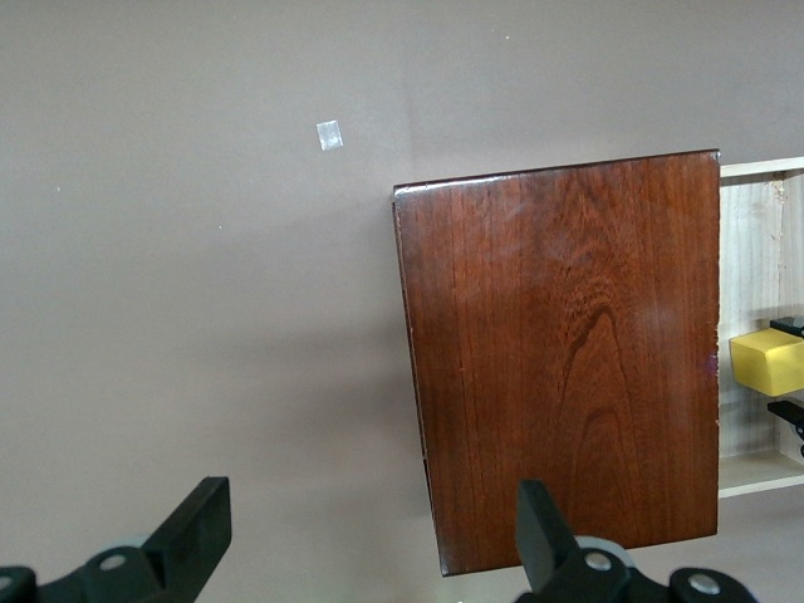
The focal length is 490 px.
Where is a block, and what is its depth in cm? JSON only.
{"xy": [768, 359], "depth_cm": 46.2}
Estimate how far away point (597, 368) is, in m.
0.41
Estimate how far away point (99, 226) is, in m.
0.56
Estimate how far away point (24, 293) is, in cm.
56.9
